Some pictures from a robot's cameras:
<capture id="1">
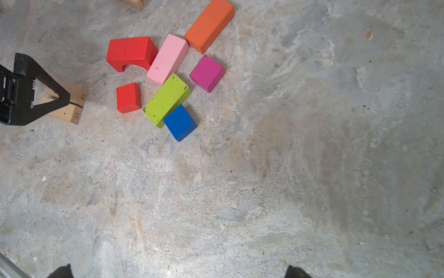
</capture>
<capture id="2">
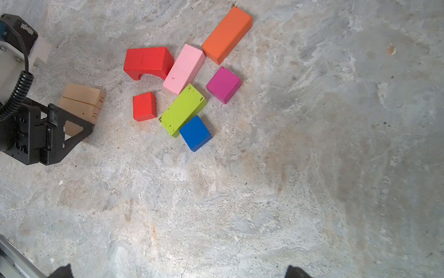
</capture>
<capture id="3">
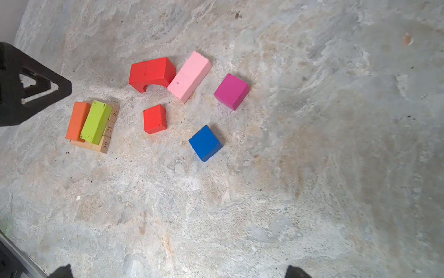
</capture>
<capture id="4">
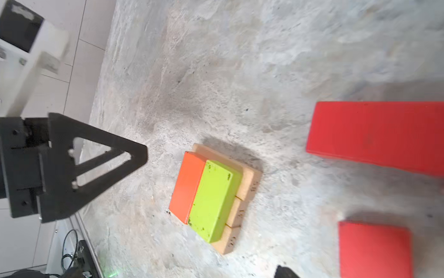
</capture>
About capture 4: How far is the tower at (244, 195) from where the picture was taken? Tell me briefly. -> Roughly 7.1 inches.
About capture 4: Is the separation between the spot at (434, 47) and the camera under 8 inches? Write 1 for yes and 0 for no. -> 1
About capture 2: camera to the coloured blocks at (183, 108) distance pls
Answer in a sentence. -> It's about 10.8 inches away.
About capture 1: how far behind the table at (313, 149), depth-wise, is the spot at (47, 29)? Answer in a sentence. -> My estimate is 4.0 inches.
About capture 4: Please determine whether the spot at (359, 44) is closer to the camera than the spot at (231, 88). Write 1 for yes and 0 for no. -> 1
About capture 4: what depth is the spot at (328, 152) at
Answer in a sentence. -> It's 5.4 inches away.
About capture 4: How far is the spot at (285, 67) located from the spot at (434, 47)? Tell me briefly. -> Estimated: 3.0 inches.
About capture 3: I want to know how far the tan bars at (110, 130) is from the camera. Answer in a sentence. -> The depth is 12.7 inches.
